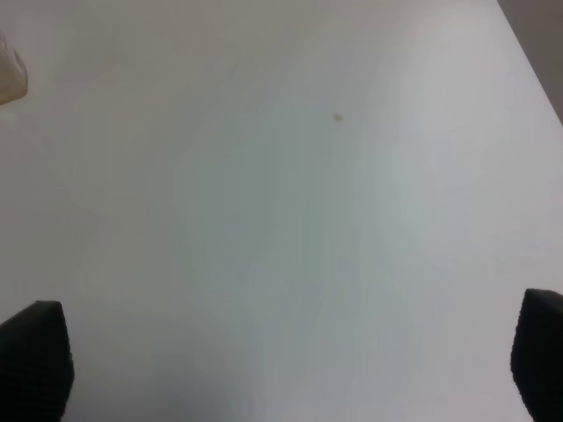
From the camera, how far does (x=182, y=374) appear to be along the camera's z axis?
0.339m

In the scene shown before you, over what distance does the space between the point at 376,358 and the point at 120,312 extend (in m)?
0.174

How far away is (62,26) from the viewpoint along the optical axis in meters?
0.524

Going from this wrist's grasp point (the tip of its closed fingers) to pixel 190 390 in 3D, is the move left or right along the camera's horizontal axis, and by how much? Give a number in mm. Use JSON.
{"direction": "left", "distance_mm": 60}

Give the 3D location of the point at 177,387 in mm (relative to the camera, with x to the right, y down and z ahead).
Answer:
(-64, 108, 335)

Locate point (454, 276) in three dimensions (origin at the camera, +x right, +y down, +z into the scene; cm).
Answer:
(12.2, 4.3, 37.1)

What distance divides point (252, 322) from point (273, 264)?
0.045 m

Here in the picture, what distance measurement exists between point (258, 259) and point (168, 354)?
89 millimetres

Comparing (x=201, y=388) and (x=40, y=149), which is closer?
(x=201, y=388)

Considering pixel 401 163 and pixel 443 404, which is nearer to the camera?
pixel 443 404

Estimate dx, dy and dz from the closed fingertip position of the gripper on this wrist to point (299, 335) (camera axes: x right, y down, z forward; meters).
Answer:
(0.008, 0.049, 0.230)

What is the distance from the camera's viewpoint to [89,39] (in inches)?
20.20

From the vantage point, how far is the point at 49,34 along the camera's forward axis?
0.518m

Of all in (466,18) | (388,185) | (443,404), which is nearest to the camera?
(443,404)

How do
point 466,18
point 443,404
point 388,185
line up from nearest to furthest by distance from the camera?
point 443,404 → point 388,185 → point 466,18

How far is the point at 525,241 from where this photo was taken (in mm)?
386

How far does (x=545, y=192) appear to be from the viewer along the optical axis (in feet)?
1.336

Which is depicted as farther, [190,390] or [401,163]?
[401,163]

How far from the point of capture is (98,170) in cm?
42.9

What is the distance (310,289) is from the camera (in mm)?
367

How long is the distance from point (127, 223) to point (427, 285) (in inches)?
8.77

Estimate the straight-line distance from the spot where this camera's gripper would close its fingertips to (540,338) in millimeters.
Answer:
51

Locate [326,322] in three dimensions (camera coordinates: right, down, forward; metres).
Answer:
(0.032, 0.072, 0.354)

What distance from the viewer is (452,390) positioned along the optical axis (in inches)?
13.04

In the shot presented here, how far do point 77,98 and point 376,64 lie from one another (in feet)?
0.881

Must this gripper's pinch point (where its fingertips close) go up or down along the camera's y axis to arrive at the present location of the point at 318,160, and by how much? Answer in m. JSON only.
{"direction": "up", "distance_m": 0.074}

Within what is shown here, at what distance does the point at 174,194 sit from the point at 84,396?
0.514ft
